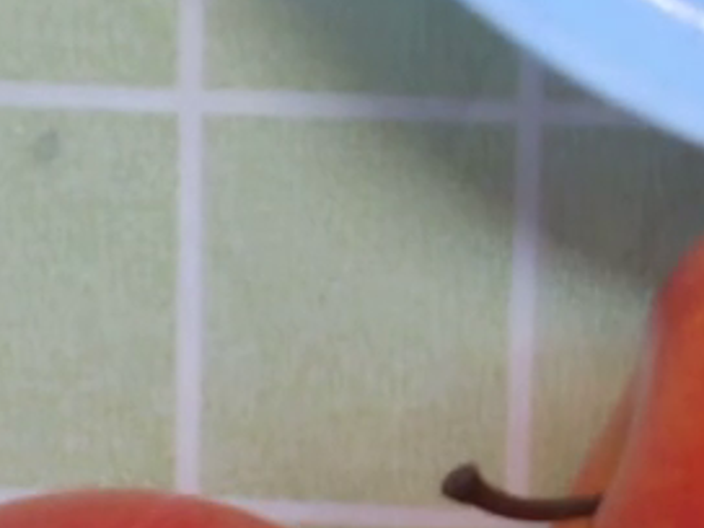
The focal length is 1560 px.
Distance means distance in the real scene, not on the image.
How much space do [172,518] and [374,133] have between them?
60mm

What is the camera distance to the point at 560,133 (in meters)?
0.179

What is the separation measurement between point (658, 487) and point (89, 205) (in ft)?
0.318

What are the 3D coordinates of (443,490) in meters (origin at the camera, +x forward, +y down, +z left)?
(0.182, 0.027, -0.011)

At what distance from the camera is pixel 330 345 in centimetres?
18.5

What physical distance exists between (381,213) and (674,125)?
3.8 cm

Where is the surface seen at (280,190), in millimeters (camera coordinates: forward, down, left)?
(185, -9, 8)

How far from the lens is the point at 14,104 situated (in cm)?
19.1

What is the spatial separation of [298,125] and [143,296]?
0.028m

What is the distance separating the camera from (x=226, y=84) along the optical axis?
0.185 meters

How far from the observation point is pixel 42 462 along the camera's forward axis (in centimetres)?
19.3

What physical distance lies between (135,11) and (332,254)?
36 mm

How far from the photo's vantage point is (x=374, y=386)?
18.5 cm

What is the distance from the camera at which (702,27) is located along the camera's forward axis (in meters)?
0.169

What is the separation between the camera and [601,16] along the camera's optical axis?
0.166 metres

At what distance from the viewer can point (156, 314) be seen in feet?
0.620

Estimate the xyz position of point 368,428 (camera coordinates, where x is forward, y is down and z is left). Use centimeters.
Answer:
(18.5, 2.0, -0.2)
